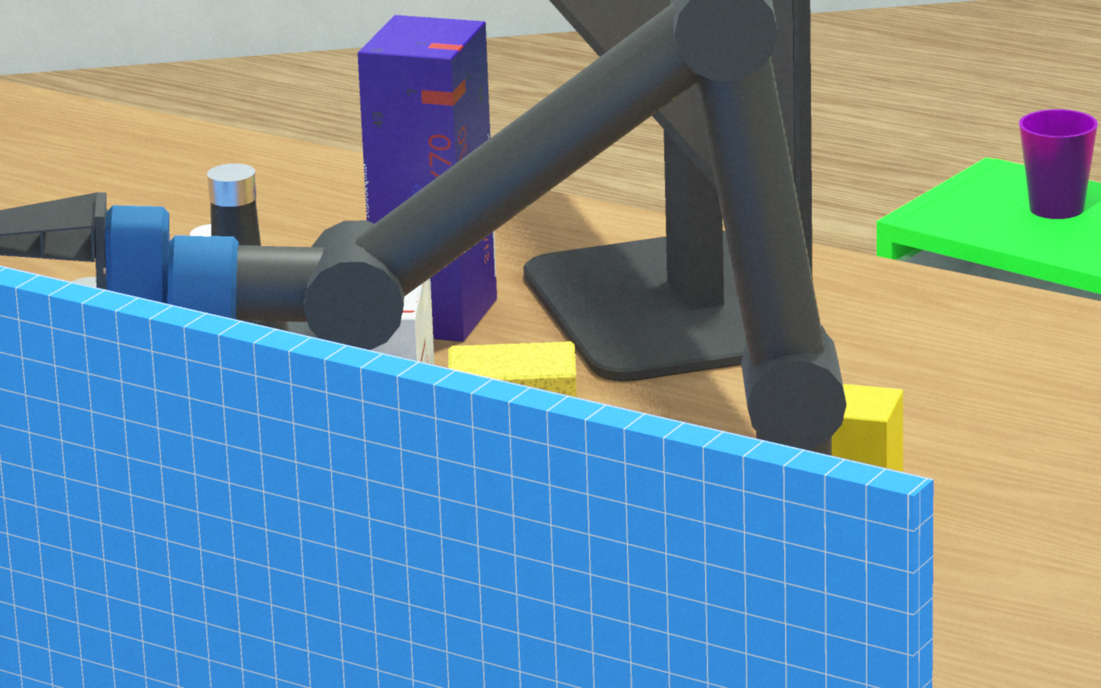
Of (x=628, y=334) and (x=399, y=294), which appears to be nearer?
(x=399, y=294)

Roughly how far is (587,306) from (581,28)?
243 millimetres

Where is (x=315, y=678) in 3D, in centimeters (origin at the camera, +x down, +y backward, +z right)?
(17.5, -218.2, -12.3)

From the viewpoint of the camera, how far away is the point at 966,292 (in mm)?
2985

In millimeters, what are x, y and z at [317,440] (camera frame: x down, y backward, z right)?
(49, -2120, -118)

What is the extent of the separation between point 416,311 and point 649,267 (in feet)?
0.981

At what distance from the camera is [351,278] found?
2447mm

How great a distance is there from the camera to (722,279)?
294.6 centimetres

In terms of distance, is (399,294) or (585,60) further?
(585,60)

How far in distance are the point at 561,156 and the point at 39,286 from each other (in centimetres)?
36.8

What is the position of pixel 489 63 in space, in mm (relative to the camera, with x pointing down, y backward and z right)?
(-381, -5662, -82)

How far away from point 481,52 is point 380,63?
0.084m

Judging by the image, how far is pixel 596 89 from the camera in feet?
7.919

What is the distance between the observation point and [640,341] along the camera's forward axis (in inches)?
114.20

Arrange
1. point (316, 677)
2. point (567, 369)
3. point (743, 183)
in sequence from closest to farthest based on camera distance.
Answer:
point (316, 677) < point (743, 183) < point (567, 369)

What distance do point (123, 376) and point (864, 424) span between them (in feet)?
2.013

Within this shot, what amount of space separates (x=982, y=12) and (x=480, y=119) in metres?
2.946

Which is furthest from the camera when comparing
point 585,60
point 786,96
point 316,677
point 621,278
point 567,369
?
point 585,60

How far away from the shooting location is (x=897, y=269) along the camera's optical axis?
3.028 m

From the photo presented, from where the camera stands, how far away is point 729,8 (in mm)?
2377

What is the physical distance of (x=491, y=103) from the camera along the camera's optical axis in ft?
18.110

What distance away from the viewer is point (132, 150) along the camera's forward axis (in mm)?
3297

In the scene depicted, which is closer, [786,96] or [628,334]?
[786,96]
